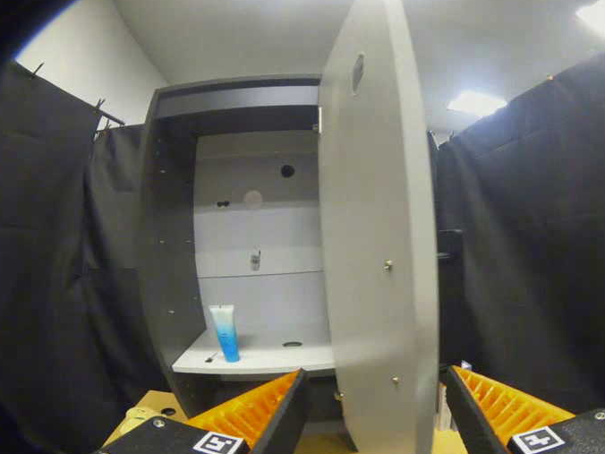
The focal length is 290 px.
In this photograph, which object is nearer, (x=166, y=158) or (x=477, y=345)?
(x=166, y=158)

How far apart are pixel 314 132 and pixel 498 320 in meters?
1.10

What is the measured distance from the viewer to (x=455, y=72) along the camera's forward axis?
2.17 meters

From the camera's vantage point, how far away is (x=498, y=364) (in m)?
0.90

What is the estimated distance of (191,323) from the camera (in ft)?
2.08

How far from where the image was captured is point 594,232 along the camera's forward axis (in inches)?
22.23

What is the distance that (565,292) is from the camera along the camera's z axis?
671 millimetres

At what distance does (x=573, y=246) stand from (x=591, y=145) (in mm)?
407

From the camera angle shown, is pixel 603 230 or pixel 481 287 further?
pixel 481 287

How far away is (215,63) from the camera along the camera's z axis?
2096 mm

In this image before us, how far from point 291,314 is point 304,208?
12.56 inches

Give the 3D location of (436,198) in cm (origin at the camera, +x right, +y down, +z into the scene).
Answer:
(74.0, -19.7, 151.9)

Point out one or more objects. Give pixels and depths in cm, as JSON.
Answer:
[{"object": "grey cabinet", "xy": [169, 237], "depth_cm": 59.2}]

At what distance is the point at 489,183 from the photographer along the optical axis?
112.5 cm

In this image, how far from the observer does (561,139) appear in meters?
0.68

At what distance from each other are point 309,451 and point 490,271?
3.527 feet

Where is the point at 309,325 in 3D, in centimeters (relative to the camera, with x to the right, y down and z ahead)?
(0.8, 28.5, 71.3)

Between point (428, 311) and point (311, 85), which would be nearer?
point (428, 311)
